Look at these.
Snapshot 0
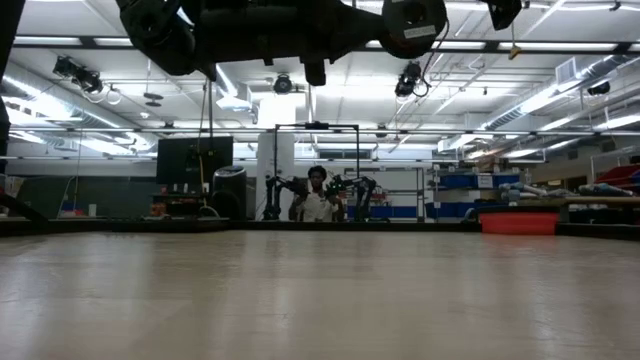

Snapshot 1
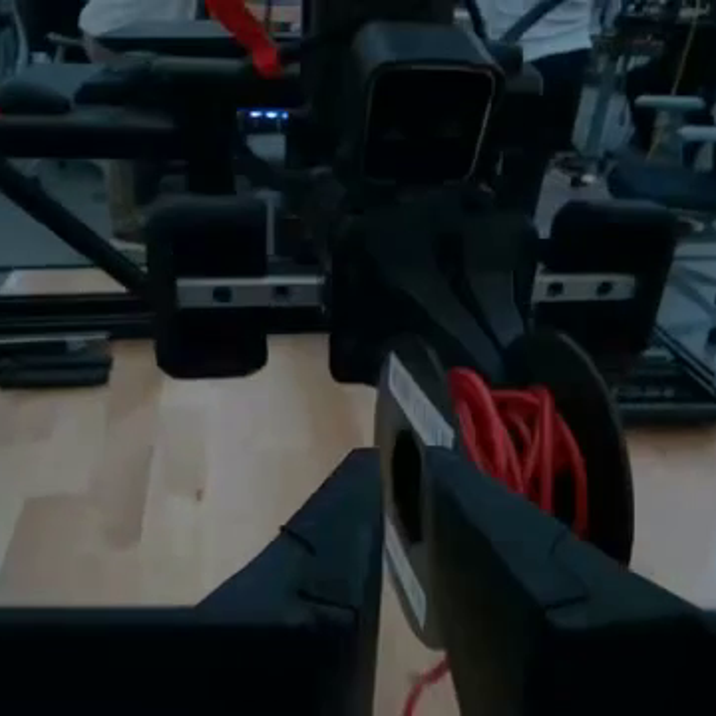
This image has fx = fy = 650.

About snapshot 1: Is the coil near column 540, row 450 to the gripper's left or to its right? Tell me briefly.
Right, no doubt.
